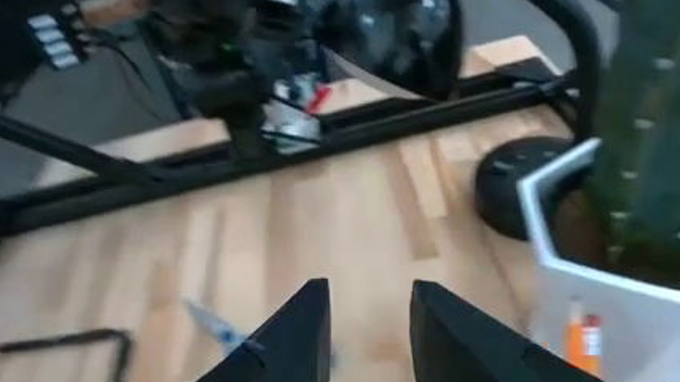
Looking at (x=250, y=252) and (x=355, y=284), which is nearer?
(x=355, y=284)

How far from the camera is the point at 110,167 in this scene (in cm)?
63.2

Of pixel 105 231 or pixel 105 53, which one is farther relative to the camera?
pixel 105 53

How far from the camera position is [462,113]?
637 mm

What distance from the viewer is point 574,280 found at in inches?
11.11

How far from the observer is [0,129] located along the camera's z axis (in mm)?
584

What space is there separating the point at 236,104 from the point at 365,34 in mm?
257

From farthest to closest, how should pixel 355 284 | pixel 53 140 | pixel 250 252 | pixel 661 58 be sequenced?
pixel 53 140, pixel 250 252, pixel 355 284, pixel 661 58

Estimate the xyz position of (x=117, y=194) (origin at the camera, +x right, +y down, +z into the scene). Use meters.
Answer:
(-0.289, 0.006, 0.665)

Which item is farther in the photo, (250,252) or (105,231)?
(105,231)

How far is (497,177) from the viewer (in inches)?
20.01

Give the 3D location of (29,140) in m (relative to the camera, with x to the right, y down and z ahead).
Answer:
(-0.360, -0.058, 0.594)

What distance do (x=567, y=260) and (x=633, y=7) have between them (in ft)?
0.49

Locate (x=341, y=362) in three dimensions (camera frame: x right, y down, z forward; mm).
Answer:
(1, 142, 424)

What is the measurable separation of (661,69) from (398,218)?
1.109ft

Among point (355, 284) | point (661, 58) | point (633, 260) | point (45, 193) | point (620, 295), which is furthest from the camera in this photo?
point (45, 193)

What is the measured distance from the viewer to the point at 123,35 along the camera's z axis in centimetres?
159.5

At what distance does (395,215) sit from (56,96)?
271.7cm

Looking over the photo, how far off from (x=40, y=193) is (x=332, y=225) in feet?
1.42

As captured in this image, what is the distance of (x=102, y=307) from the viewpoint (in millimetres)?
536

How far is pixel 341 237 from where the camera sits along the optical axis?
0.54m

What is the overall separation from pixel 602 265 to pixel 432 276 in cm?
18.6

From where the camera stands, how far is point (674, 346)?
277mm
